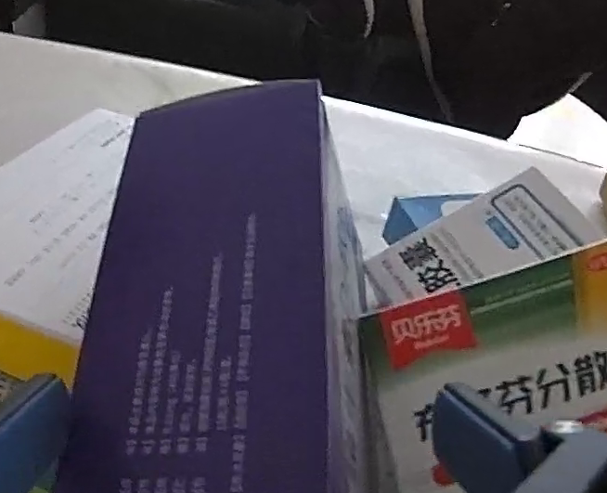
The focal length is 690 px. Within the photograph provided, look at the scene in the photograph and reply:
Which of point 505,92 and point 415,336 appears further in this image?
point 505,92

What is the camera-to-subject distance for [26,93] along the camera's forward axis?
0.42 metres

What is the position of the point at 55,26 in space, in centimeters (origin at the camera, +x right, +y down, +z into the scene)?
(-43.0, -38.5, 111.3)

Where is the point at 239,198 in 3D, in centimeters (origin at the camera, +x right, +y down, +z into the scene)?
(-1.8, -1.4, 19.3)

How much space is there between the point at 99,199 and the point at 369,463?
0.539 ft

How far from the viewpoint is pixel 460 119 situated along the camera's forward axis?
988 millimetres

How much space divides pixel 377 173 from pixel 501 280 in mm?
232

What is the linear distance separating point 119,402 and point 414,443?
3.13 inches

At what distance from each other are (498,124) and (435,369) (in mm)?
874

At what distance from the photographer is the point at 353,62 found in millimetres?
902

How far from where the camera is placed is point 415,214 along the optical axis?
31.2cm

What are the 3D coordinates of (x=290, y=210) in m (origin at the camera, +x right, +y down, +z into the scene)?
(-0.004, -0.010, 0.186)

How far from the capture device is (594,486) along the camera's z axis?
0.260 ft

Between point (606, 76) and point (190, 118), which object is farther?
point (606, 76)

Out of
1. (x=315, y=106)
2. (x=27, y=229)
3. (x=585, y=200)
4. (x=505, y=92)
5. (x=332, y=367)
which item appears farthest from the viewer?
(x=505, y=92)

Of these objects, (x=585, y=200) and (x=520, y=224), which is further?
(x=585, y=200)

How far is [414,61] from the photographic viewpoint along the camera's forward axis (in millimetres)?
943

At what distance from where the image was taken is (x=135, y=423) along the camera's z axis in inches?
6.01

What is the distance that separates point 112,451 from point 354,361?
69 millimetres

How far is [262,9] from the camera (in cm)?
105.2

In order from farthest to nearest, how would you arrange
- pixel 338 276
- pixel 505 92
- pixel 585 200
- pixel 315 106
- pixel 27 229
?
pixel 505 92
pixel 585 200
pixel 27 229
pixel 315 106
pixel 338 276

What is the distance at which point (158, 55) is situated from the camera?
113.1 cm
